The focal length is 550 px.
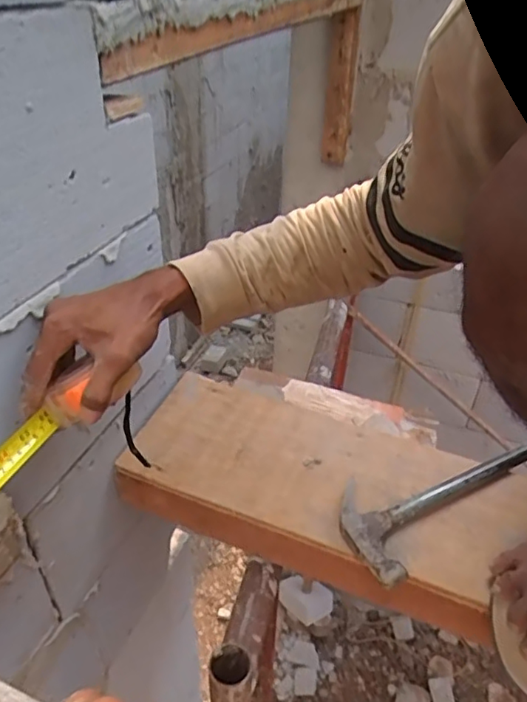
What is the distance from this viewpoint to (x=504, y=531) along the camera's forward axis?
582 mm

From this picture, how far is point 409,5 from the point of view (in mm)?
1206

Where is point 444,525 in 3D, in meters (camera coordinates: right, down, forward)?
(0.192, 0.186, 0.587)

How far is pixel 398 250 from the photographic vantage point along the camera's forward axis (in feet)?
1.50

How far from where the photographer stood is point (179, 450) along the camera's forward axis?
65.7 cm

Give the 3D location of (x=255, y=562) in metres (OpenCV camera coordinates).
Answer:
(-0.010, 0.243, 0.619)

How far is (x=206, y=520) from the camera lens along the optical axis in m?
0.62

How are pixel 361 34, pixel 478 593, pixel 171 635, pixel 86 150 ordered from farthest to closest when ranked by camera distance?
pixel 361 34, pixel 171 635, pixel 478 593, pixel 86 150

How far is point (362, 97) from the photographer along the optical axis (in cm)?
131.5

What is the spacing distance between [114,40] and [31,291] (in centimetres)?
22.8

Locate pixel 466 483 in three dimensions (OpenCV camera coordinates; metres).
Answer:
(0.221, 0.147, 0.606)

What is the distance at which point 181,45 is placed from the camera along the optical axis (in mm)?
587

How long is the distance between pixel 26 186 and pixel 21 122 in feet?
0.15

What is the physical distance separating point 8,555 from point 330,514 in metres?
0.32

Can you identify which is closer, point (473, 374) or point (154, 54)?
point (154, 54)

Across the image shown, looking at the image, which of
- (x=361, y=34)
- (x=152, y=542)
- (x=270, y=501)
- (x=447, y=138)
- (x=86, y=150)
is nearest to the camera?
(x=447, y=138)

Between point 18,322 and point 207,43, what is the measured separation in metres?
0.41

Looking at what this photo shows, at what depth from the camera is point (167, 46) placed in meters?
0.56

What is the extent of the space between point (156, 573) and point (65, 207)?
2.089 feet

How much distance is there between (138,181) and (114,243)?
0.07 m

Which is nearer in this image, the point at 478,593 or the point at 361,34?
the point at 478,593

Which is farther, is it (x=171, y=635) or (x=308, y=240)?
(x=171, y=635)

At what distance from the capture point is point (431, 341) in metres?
1.63
